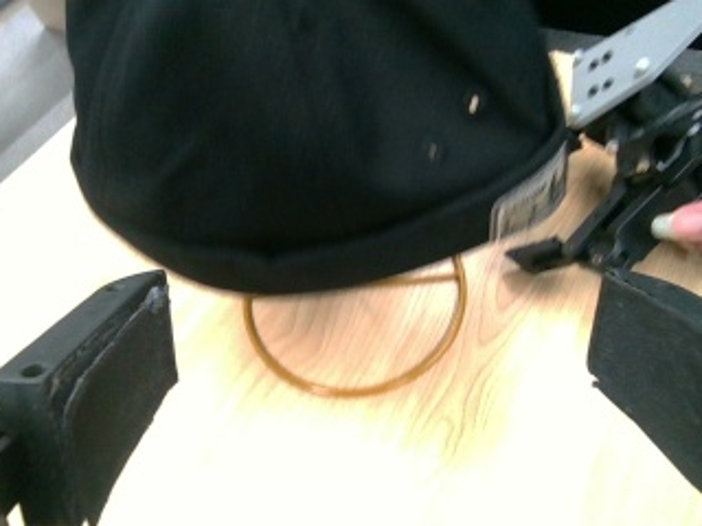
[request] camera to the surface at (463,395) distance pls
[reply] around 0.293 meters
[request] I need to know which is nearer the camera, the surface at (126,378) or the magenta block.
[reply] I don't see the magenta block anywhere in the frame.
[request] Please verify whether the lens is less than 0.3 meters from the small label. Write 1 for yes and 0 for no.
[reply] 1
